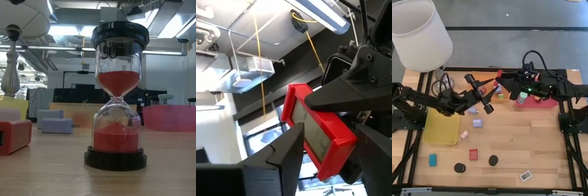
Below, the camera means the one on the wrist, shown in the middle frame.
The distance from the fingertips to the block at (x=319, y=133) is 0.3 inches.
